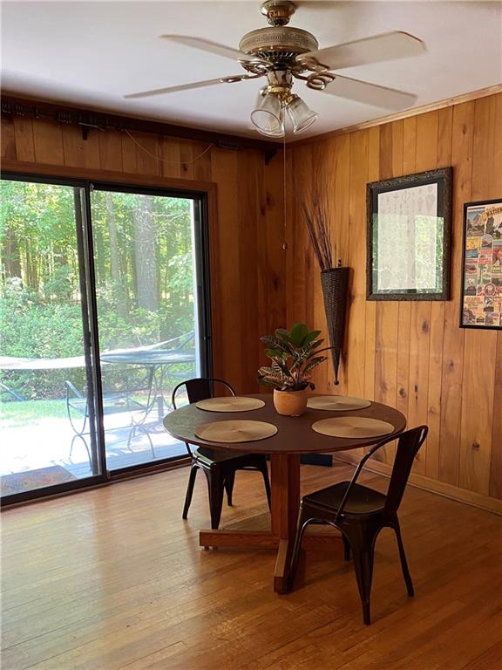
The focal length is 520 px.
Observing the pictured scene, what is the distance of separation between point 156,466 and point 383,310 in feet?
6.63

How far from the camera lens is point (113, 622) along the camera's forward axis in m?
2.15

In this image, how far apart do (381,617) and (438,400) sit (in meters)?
1.61

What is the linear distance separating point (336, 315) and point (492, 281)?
119cm

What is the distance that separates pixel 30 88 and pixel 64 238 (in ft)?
2.93

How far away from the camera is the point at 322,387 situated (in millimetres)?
4270

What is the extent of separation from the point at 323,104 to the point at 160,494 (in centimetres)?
270

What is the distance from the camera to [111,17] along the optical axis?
6.79 ft

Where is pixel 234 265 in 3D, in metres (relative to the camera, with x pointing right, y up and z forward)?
(-0.13, 0.55, 4.16)

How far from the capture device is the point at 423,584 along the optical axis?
2.39m

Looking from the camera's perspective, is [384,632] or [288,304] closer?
[384,632]

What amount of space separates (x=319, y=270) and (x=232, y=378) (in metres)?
1.11

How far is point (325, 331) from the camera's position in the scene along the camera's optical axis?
4152mm

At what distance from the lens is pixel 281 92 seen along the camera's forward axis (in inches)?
79.7

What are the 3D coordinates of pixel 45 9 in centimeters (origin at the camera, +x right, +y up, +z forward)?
(-79, 125, 201)

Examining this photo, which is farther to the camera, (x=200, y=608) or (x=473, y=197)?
(x=473, y=197)

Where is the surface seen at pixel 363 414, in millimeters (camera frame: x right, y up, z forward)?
(568, -402, 2635)

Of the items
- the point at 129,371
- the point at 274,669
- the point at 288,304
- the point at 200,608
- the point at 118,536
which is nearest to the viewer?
the point at 274,669

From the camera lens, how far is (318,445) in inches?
85.1

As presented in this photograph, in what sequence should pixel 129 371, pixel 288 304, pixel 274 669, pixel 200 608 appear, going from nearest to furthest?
pixel 274 669
pixel 200 608
pixel 129 371
pixel 288 304

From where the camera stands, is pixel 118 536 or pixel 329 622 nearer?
pixel 329 622

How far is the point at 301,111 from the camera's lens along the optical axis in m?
2.12

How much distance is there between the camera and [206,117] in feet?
11.5
